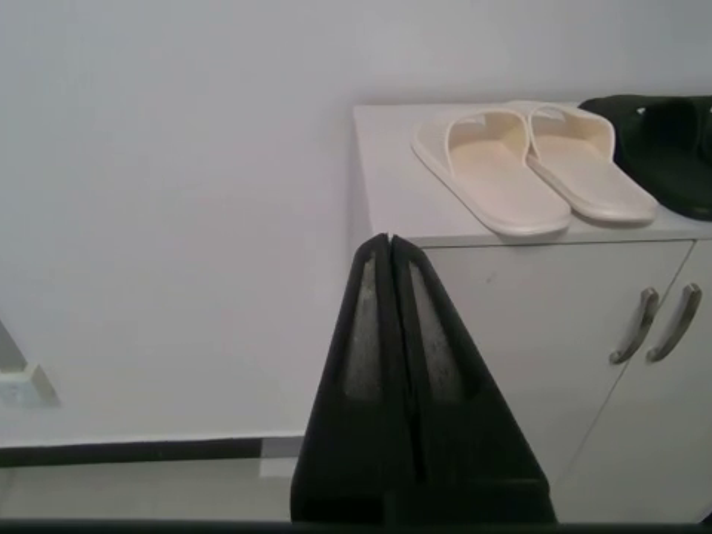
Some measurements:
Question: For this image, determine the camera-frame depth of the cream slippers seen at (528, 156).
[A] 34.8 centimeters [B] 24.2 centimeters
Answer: [A] 34.8 centimeters

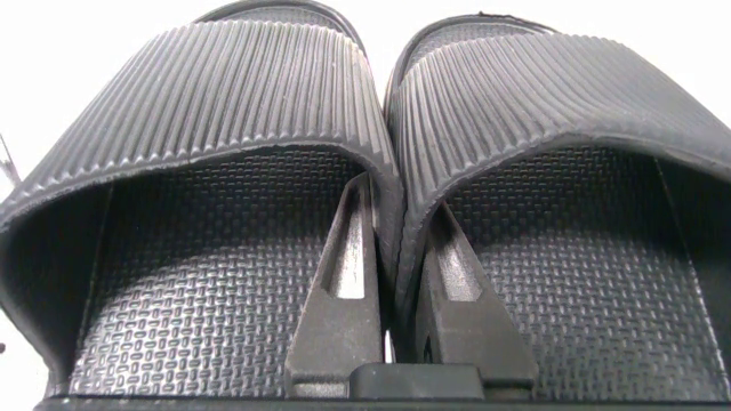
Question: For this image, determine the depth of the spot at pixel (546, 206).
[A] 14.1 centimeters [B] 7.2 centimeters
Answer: [A] 14.1 centimeters

